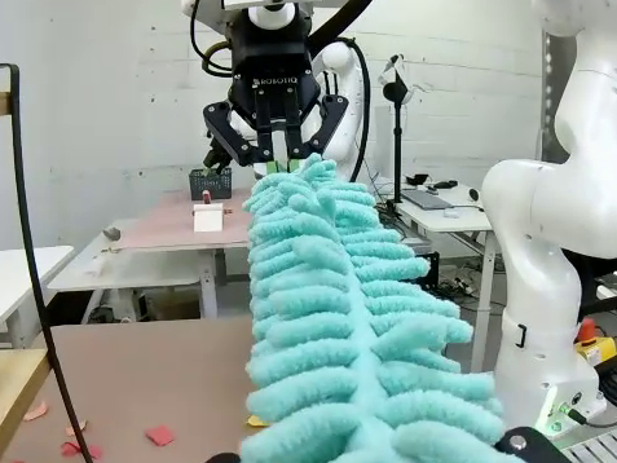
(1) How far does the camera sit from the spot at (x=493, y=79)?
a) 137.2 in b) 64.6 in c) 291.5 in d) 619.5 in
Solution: a)
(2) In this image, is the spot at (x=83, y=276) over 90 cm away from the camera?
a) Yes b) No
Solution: a)
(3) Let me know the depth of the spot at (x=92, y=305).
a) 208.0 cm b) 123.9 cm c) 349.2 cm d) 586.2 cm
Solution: a)
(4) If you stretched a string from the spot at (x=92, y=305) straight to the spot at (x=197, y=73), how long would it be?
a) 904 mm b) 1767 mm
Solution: b)
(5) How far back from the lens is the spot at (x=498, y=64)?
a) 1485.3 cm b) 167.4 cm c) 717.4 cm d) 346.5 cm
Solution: d)
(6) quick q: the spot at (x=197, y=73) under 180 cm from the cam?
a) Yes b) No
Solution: b)
